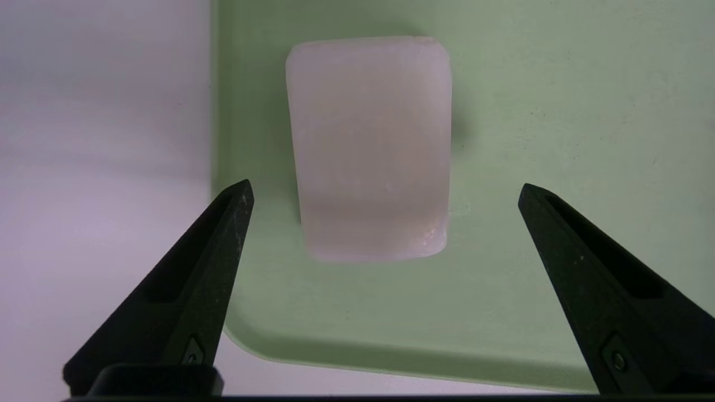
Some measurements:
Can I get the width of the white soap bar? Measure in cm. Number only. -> 5.8
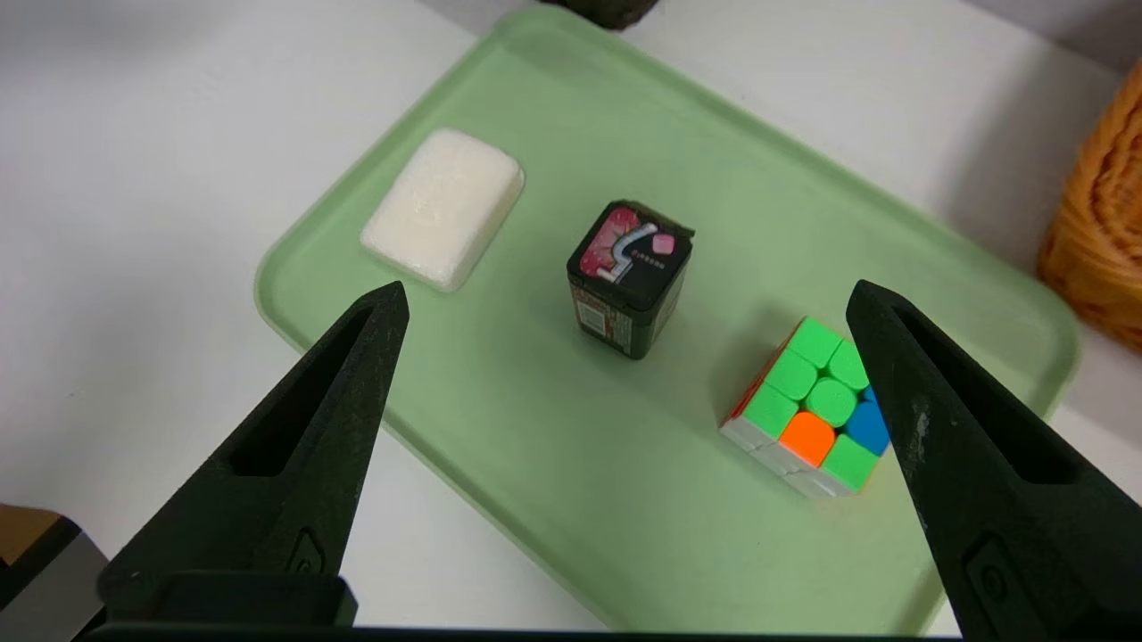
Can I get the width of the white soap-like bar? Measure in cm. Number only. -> 6.3
